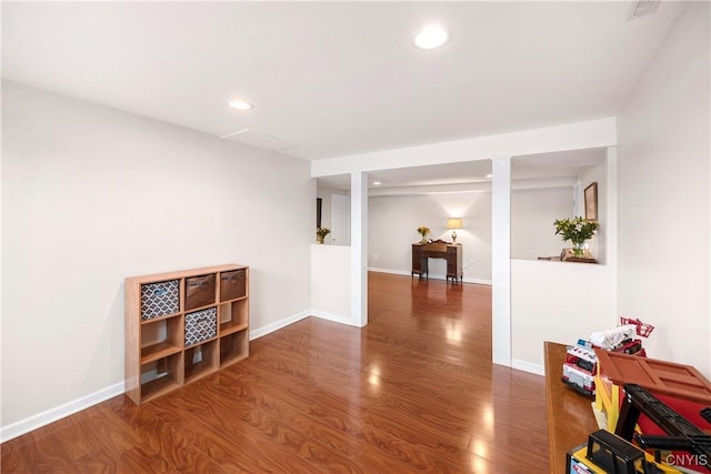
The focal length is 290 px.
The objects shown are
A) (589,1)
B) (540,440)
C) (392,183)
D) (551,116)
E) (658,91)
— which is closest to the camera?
(589,1)

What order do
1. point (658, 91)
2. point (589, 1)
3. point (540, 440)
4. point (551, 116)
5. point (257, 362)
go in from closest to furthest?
point (589, 1) → point (658, 91) → point (540, 440) → point (551, 116) → point (257, 362)

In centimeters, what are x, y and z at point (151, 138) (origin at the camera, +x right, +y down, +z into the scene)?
(-175, -85, 251)

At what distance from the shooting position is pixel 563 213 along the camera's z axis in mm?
5625

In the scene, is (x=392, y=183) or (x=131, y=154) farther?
(x=392, y=183)

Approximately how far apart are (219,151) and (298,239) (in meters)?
1.52

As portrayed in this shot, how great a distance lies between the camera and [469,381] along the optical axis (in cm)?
257

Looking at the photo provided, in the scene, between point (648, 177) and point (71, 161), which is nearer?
point (648, 177)

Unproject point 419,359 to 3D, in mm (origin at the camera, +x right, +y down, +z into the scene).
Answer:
(653, 1249, 2982)

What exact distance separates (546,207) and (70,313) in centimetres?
701

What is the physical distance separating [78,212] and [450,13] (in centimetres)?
270

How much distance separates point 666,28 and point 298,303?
4.03m

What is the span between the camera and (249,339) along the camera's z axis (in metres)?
3.29

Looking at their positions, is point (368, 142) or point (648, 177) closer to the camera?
point (648, 177)

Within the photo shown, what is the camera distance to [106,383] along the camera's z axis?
2.30 metres

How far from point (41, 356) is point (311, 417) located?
6.20 ft

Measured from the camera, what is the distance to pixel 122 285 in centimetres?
237

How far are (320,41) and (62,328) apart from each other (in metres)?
2.58

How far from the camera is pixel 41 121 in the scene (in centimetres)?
196

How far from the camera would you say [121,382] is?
7.84ft

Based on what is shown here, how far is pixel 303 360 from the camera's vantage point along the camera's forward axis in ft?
9.66

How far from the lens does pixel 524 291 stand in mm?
2797

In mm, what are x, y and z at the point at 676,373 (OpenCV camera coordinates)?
(1105, 471, 1006)
